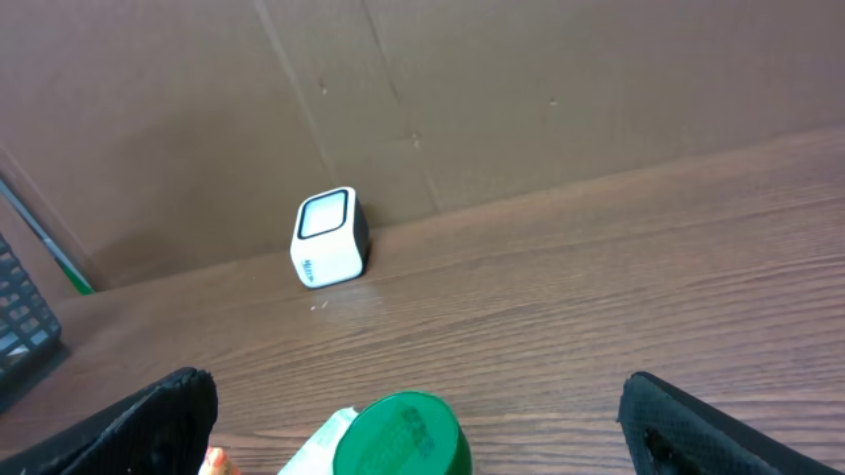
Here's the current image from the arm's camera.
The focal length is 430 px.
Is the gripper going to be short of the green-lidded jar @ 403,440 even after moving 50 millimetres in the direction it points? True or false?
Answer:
True
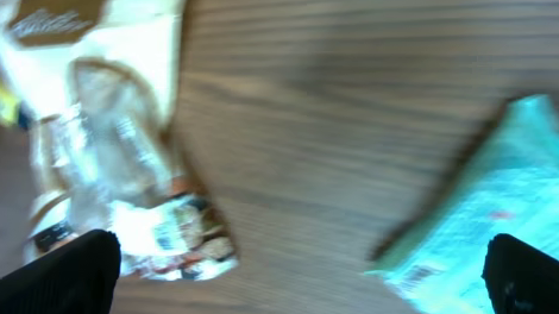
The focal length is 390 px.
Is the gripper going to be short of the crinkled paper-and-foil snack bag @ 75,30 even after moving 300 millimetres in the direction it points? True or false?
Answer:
False
